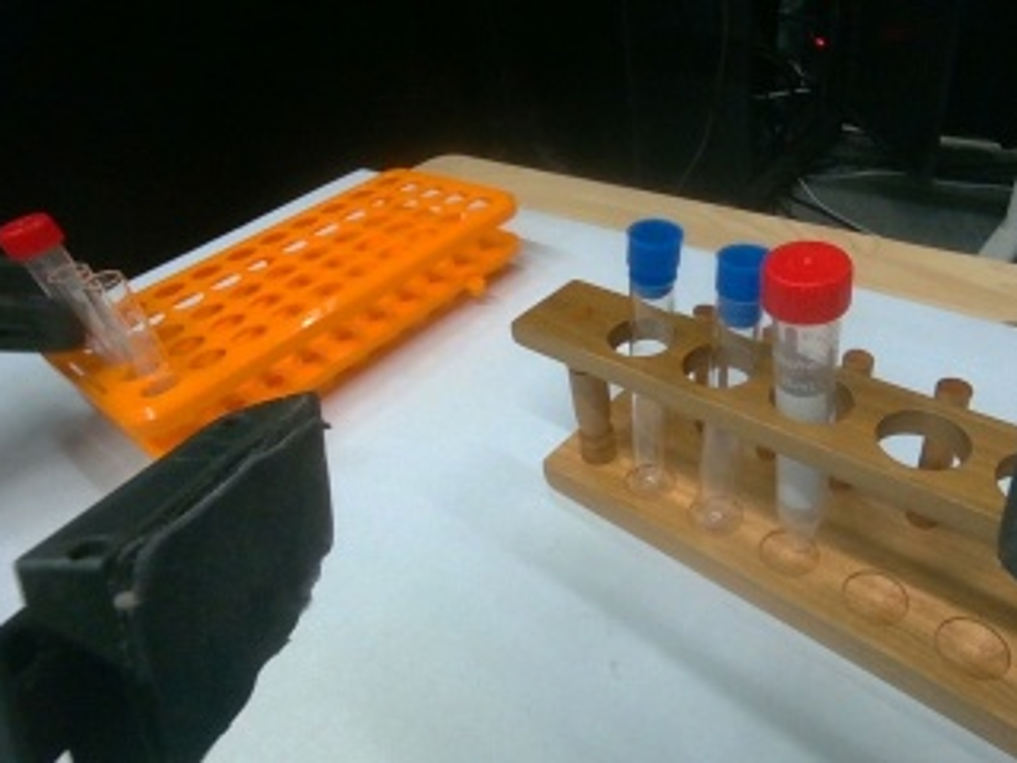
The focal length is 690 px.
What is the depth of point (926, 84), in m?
1.51
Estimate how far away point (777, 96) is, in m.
1.71
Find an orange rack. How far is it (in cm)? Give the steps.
Pixel: (278, 313)
Endpoints: (98, 408), (513, 201)
Apparent size = √((513 - 98)² + (408 - 201)²) = 464 px
True size ≈ 23.9 cm
Distance = focal length × true size / apparent size = 690 × 23.9 / 464 = 35.5 cm
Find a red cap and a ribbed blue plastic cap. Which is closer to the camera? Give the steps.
Red cap: pixel (805, 265), depth ≈ 16.0 cm
Ribbed blue plastic cap: pixel (653, 233), depth ≈ 19.7 cm
Compare the depths: 16.0 < 19.7
Closer to the camera: red cap
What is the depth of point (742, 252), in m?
0.19
